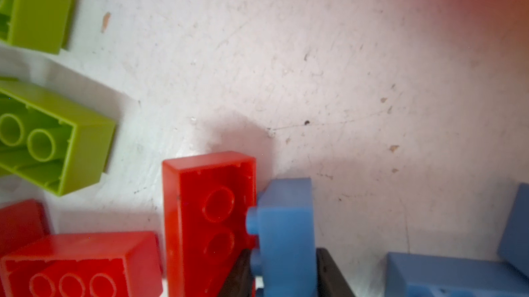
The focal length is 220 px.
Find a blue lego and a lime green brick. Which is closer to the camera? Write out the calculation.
Blue lego: pixel (281, 219), depth ~ 7.5 cm
Lime green brick: pixel (39, 135), depth ~ 9.6 cm
Depths: 7.5 < 9.6
Closer: blue lego
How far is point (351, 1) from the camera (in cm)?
9.5
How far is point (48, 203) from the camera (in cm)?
12.4
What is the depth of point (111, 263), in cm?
10.1
